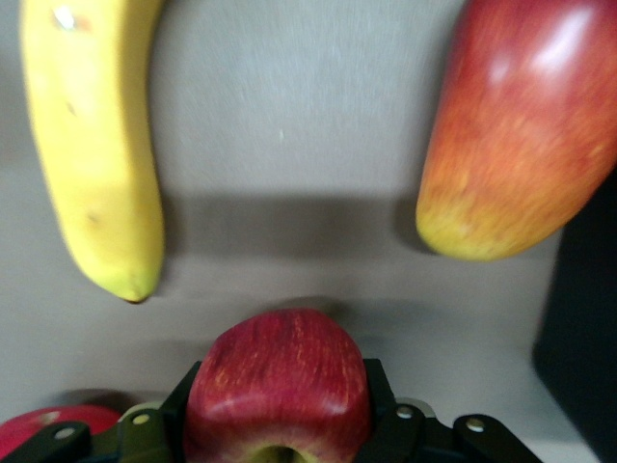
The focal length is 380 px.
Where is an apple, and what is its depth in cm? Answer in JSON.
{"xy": [280, 394], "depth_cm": 11.2}
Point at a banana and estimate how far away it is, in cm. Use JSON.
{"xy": [84, 47], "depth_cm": 12.1}
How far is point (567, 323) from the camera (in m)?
0.163
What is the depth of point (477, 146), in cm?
11.7
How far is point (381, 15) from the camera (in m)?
0.148
